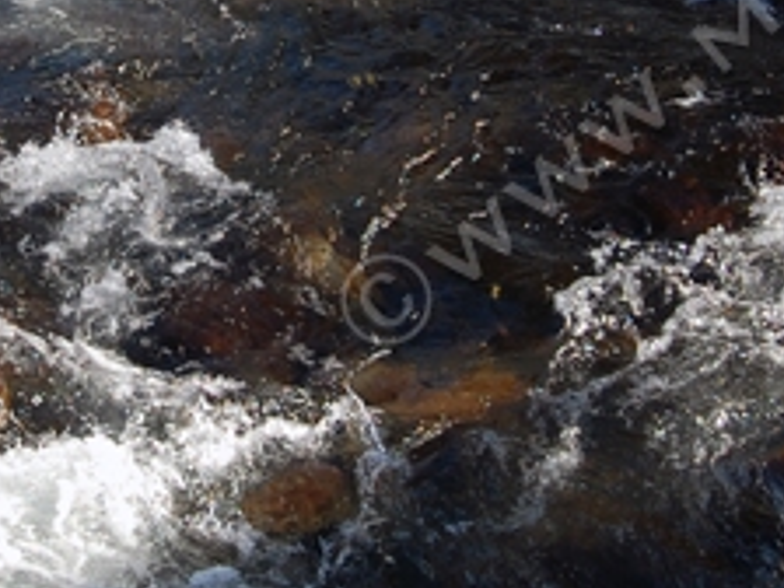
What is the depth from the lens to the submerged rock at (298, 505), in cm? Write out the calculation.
Edge pixels: (242, 502), (356, 502)
True size across the view ≈ 25.9 cm
Size in the image = 356 − 242 = 114 px
Focal length ≈ 2290 px
Distance = focal length × true size / size in the image = 2290 × 25.9 / 114 = 520.3 cm
